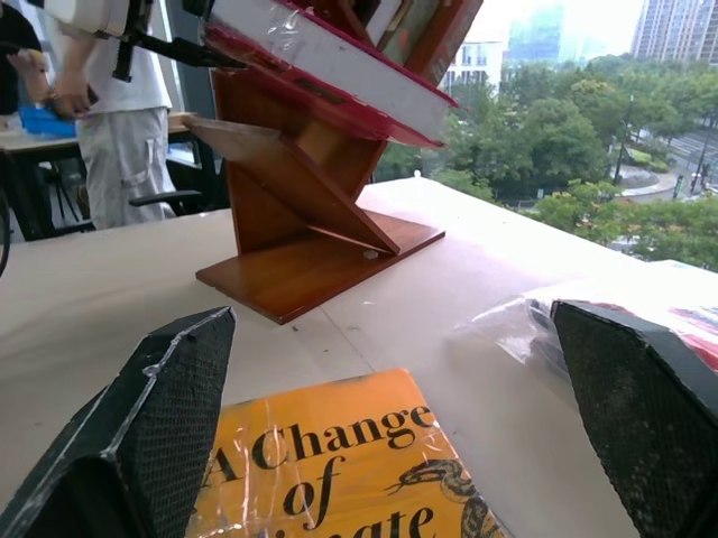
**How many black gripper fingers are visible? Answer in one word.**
Two

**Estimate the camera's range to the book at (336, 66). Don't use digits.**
two hundred ninety-eight millimetres

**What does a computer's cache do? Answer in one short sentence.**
It keeps frequently used data close at hand for faster access.

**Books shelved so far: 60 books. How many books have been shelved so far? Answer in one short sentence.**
So far, 60 books have been shelved.

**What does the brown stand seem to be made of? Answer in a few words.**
Polished reddish-brown wood.

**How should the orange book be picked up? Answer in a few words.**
Grip it gently by its edges.

